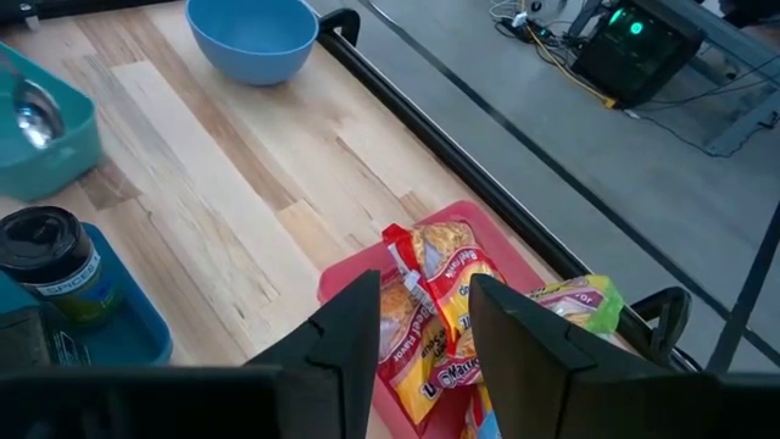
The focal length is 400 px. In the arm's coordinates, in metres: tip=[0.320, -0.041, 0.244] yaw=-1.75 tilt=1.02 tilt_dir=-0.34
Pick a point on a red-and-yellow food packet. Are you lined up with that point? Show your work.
Red-and-yellow food packet: pixel (412, 339)
Where the gripper would land, going straight down: (322, 434)
Gap right in the picture: about 0.061 m
Gap up in the picture: about 0.063 m
Picture right, in the arm's axes = (cos(yaw), sin(yaw)) = (cos(-1.75), sin(-1.75)) = (-0.178, -0.984)
Picture up, in the arm's axes = (-sin(yaw), cos(yaw)) = (0.984, -0.178)
Move = gap right * picture right + gap up * picture up = 0.061 * (-0.178, -0.984) + 0.063 * (0.984, -0.178) = (0.051, -0.071) m
New position = tip + move = (0.320, -0.041) + (0.051, -0.071) = (0.371, -0.112) m
Distance to move = sqrt(0.051^2 + (-0.071)^2) = 0.087 m
Lined up (within 0.02 m)? 0.087 >= 0.02, so no
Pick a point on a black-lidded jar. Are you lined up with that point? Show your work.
Black-lidded jar: pixel (50, 257)
Where the gripper would land, going straight down: (322, 434)
Gap right in the picture: about -0.179 m
Gap up in the picture: about 0.070 m
Picture right, in the arm's axes = (cos(yaw), sin(yaw)) = (cos(-1.75), sin(-1.75)) = (-0.178, -0.984)
Picture up, in the arm's axes = (-sin(yaw), cos(yaw)) = (0.984, -0.178)
Move = gap right * picture right + gap up * picture up = -0.179 * (-0.178, -0.984) + 0.070 * (0.984, -0.178) = (0.101, 0.164) m
New position = tip + move = (0.320, -0.041) + (0.101, 0.164) = (0.421, 0.123) m
Distance to move = sqrt(0.101^2 + 0.164^2) = 0.193 m
Lined up (within 0.02 m)? 0.193 >= 0.02, so no
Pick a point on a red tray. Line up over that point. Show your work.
Red tray: pixel (372, 260)
Where the gripper would land, going straight down: (322, 434)
Gap right in the picture: about 0.023 m
Gap up in the picture: about 0.126 m
Picture right, in the arm's axes = (cos(yaw), sin(yaw)) = (cos(-1.75), sin(-1.75)) = (-0.178, -0.984)
Picture up, in the arm's axes = (-sin(yaw), cos(yaw)) = (0.984, -0.178)
Move = gap right * picture right + gap up * picture up = 0.023 * (-0.178, -0.984) + 0.126 * (0.984, -0.178) = (0.120, -0.045) m
New position = tip + move = (0.320, -0.041) + (0.120, -0.045) = (0.440, -0.086) m
Distance to move = sqrt(0.120^2 + (-0.045)^2) = 0.128 m
Lined up to begin with (within 0.02 m)? 0.128 >= 0.02, so no
